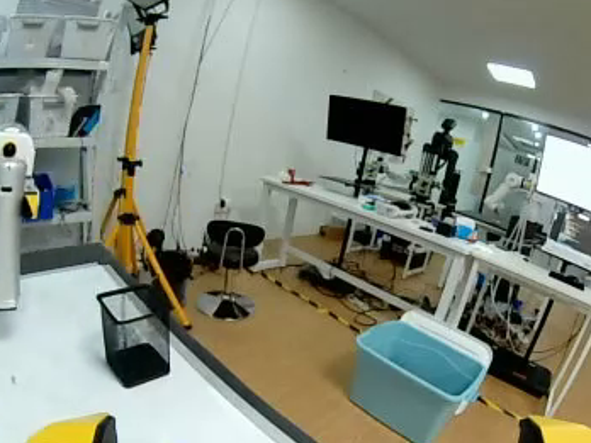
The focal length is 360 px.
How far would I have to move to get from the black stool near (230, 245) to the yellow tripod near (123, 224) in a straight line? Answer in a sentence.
The segment joining the black stool near (230, 245) and the yellow tripod near (123, 224) has a length of 64.9 centimeters.
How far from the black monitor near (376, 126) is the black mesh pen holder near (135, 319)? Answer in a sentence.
The real-world distance between the black mesh pen holder near (135, 319) and the black monitor near (376, 126) is approximately 231.8 centimeters.
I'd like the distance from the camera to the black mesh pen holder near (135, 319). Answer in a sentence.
The estimated depth of the black mesh pen holder near (135, 319) from the camera is 35.8 centimeters.
